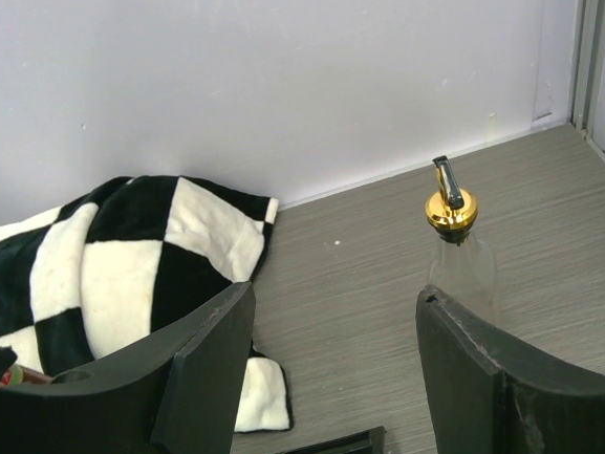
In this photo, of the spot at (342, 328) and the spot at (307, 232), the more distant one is the spot at (307, 232).
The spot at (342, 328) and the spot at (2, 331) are 385 millimeters apart.
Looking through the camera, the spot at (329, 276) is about 638 millimeters away.
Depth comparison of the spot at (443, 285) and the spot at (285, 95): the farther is the spot at (285, 95).
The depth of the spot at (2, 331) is 521 millimeters.
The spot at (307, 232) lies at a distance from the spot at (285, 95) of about 205 millimeters.
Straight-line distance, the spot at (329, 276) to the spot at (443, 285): 300 millimeters.
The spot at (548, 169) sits 626 millimeters from the camera.
